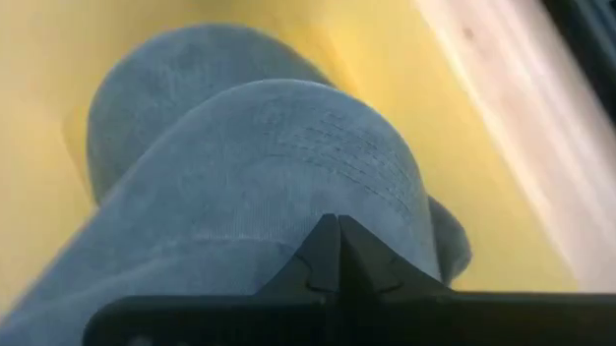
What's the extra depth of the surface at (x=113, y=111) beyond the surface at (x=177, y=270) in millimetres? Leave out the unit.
39
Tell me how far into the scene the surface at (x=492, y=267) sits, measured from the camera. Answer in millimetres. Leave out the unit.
188
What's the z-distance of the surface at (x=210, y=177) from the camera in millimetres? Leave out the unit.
115
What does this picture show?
A blurry close-up of a blue-grey fabric item, possibly a cap, lying on a yellow surface with a dark gripper at the bottom edge.
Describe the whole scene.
A blue-grey fabric item with rounded edges and lines of stitching lies on a yellow surface. A pale pinkish strip runs along the right side, with something dark in the top right corner. Dark gripper parts show along the bottom, and the whole view is blurry.
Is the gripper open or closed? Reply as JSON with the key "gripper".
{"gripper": "closed"}
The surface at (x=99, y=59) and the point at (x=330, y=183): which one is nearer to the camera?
point at (x=330, y=183)
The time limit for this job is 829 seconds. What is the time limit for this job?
The time limit is 829 seconds.
